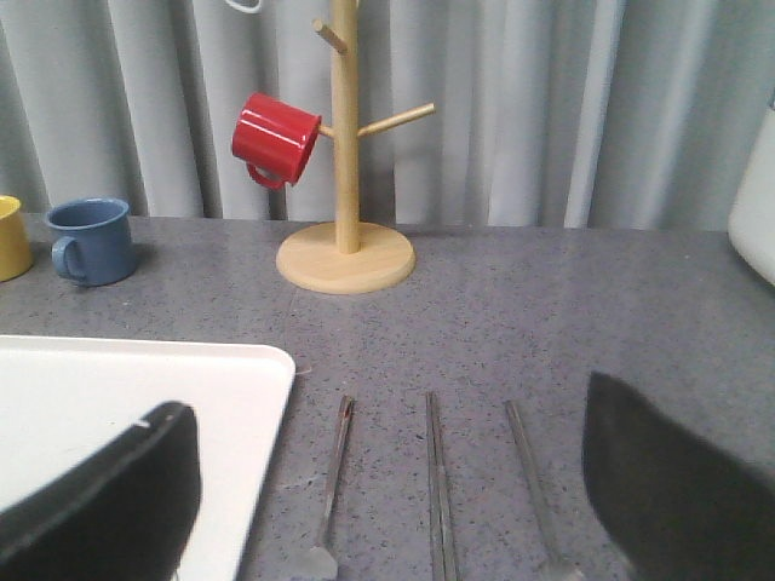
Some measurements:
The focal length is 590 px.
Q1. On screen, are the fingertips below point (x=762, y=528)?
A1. No.

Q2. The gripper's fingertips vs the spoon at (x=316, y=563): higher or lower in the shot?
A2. Higher.

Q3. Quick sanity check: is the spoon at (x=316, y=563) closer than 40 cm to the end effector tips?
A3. Yes.

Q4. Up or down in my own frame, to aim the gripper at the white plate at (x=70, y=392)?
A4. Down.

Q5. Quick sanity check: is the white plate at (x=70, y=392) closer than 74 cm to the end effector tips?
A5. Yes.

